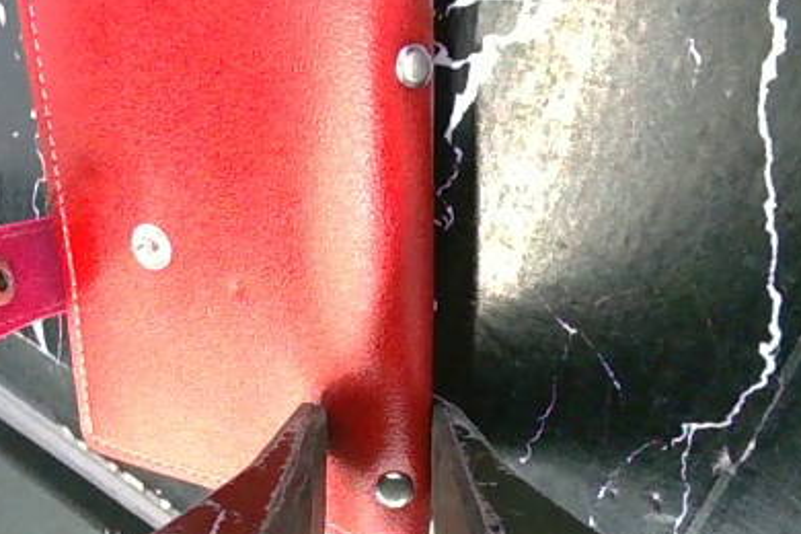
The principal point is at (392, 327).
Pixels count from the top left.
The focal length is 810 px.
Where does the red wallet lie, in mm, relative to the point between the gripper's closed fingertips? Use camera axes x right, y down, z forward.
(-26, -35, -6)
